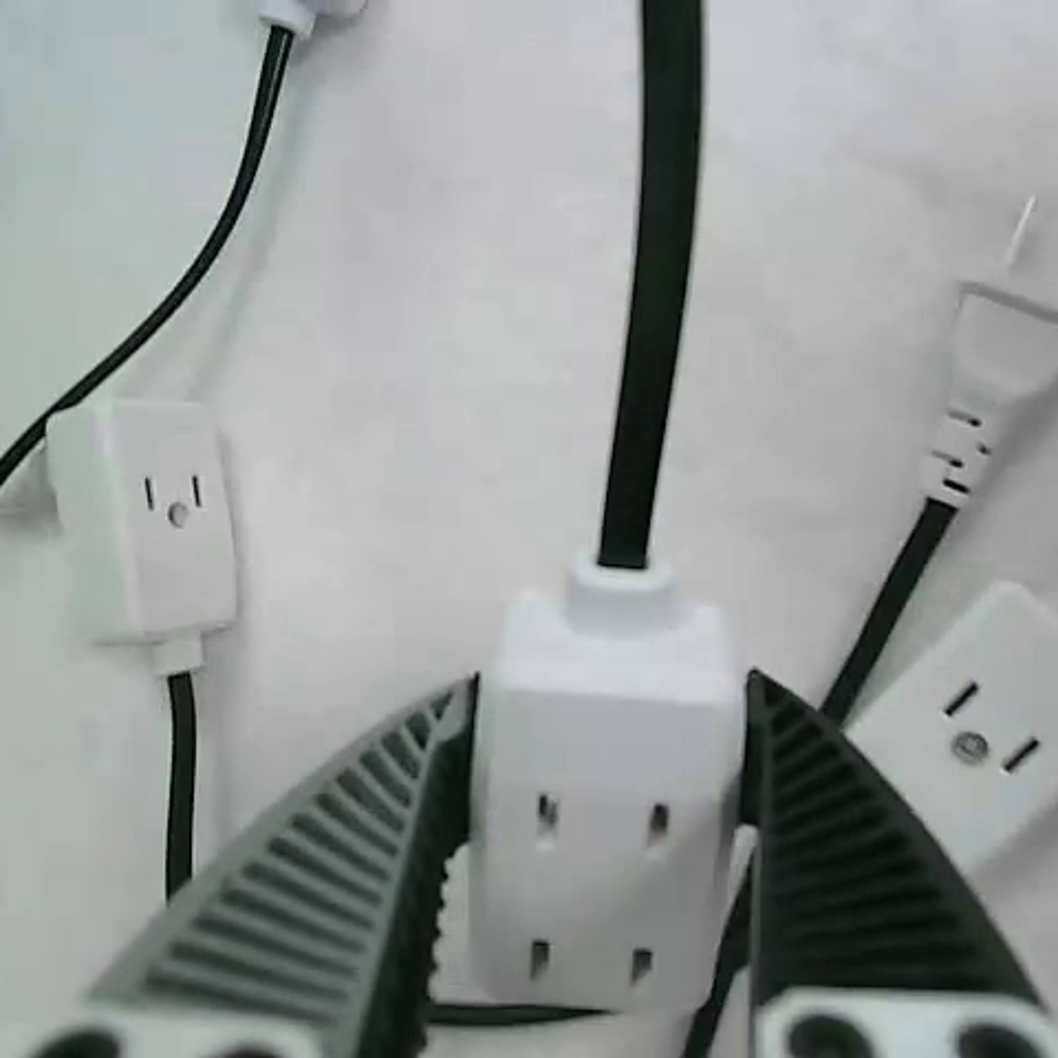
From where the picture was taken, the white two-socket outlet block is about 110 mm away.
In the comparison between the single socket and the loose two-prong plug, the closer to the camera is the loose two-prong plug.
The real-world length of the single socket comes to approximately 45 mm.
